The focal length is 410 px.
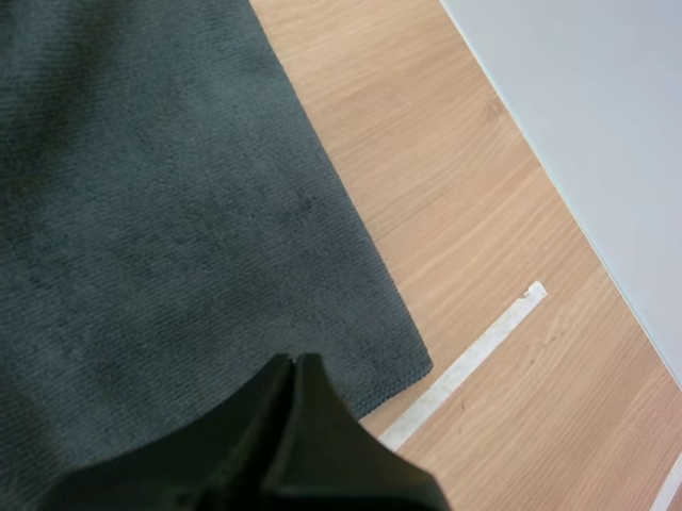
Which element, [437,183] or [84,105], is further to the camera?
[437,183]

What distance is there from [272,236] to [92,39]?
4.43 inches

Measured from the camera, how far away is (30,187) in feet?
0.516

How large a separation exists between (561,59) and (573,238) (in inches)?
4.60

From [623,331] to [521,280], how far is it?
9.4cm

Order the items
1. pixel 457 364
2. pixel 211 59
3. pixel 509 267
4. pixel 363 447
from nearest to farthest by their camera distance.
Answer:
pixel 363 447, pixel 211 59, pixel 457 364, pixel 509 267

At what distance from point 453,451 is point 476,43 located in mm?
251

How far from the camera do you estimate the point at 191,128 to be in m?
0.188

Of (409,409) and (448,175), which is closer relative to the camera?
(409,409)

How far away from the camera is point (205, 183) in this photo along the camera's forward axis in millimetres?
184

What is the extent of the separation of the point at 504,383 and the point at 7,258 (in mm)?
245

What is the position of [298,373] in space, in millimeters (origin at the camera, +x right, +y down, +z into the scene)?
(-12, 29, 106)

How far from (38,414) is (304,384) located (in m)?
0.107

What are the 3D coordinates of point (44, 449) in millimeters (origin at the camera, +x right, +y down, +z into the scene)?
(-102, 65, 139)

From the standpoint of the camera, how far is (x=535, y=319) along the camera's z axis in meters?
0.254

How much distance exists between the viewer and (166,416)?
15.7cm

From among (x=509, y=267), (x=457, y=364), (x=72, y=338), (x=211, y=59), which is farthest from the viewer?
(x=509, y=267)

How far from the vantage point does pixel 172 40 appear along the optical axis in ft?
0.633

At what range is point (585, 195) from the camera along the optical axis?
0.276 m

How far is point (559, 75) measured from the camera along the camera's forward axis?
0.859ft

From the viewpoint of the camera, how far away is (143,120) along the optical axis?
17.9cm

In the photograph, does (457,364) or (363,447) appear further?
(457,364)

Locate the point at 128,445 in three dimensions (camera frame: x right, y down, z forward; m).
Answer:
(-0.079, 0.068, 0.148)
